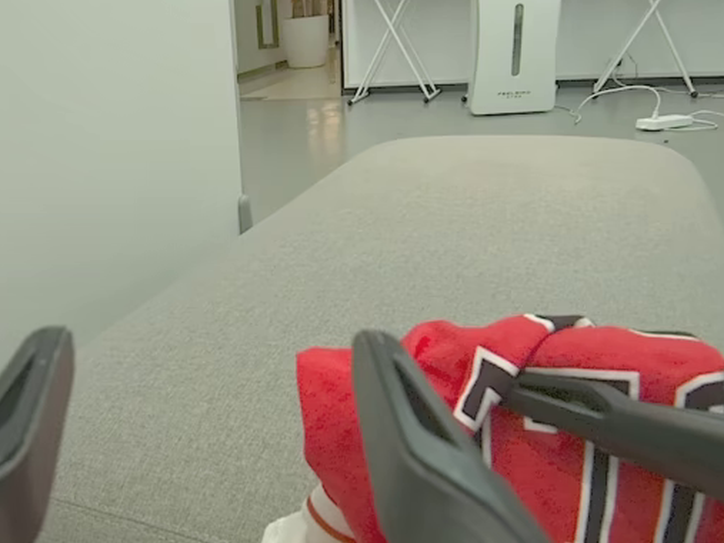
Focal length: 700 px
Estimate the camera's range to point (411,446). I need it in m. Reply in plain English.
The picture puts point (411,446) at a depth of 0.09m.
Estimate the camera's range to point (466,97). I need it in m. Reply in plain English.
The picture puts point (466,97) at a depth of 3.58m.
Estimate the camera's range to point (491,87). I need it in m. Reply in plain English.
The picture puts point (491,87) at a depth of 3.17m.
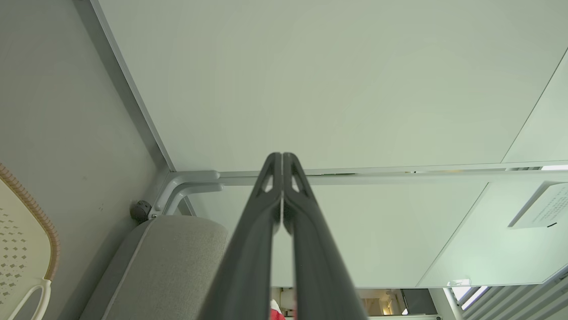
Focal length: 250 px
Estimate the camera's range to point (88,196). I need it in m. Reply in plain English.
The picture puts point (88,196) at a depth of 0.56m.
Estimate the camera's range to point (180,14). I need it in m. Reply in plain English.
The picture puts point (180,14) at a depth of 0.52m.
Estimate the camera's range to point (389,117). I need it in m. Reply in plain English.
The picture puts point (389,117) at a depth of 0.70m.
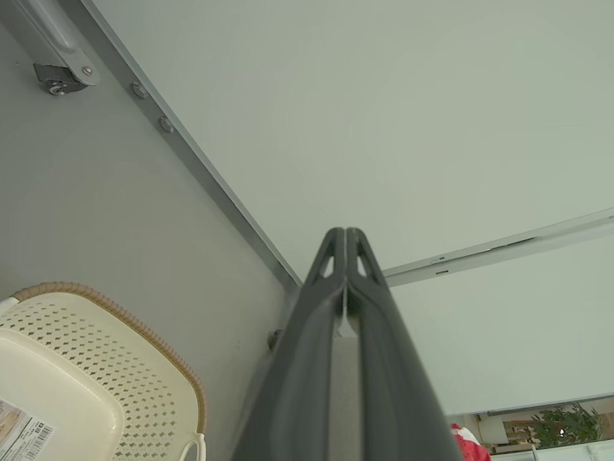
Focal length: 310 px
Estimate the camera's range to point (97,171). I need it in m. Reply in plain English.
The picture puts point (97,171) at a depth of 0.55m.
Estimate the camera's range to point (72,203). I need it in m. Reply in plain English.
The picture puts point (72,203) at a depth of 0.50m.
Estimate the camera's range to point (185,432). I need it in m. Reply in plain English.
The picture puts point (185,432) at a depth of 0.42m.
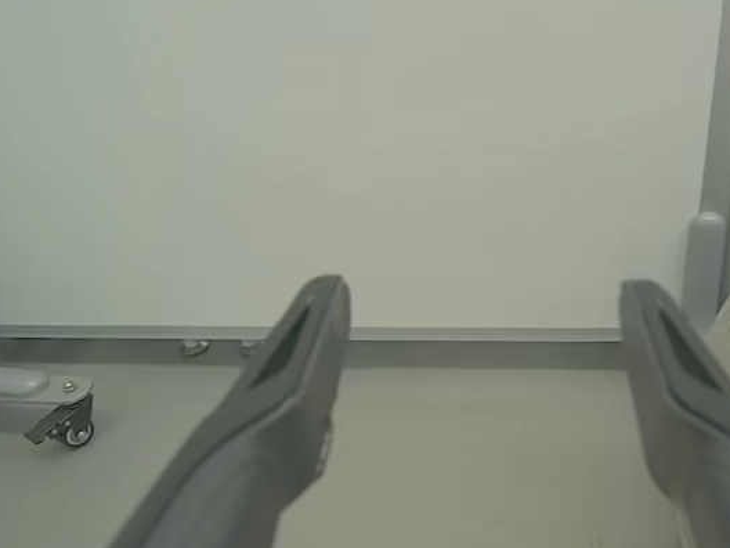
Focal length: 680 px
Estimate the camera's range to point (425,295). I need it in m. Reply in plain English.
The picture puts point (425,295) at a depth of 0.80m.
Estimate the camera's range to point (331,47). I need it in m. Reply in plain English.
The picture puts point (331,47) at a depth of 0.67m.
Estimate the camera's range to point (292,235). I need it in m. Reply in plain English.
The picture puts point (292,235) at a depth of 0.80m.
